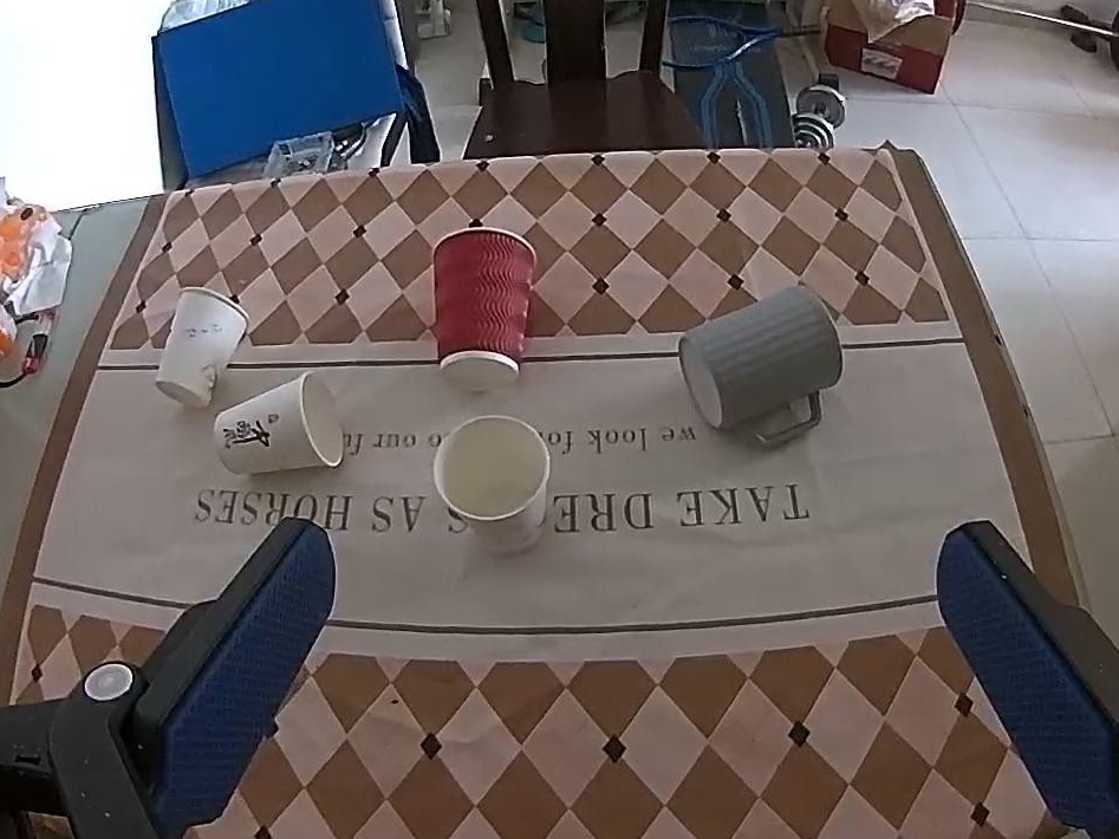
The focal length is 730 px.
Input: Which direction, right or left, would the printed white cup at (209, 327) need to go to end up on the other side of the white paper cup at (492, 466) as seen by the camera?
Output: right
Input: Reading the image from its top edge downward, does the white paper cup at (492, 466) come before the red cup at (485, 268)?
Output: no
Input: If the grey mug at (773, 353) stays put and the printed white cup at (209, 327) is nudged sideways toward it, is the printed white cup at (209, 327) nudged right or left?
Output: right
Input: If the arm slides the grey mug at (773, 353) to the left in the image, does that move it toward or away from the red cup at (485, 268)?
Output: toward
Input: To crop the white paper cup at (492, 466) out of the photo while keeping the red cup at (485, 268), which edge should you trim from: top or bottom?
Output: bottom
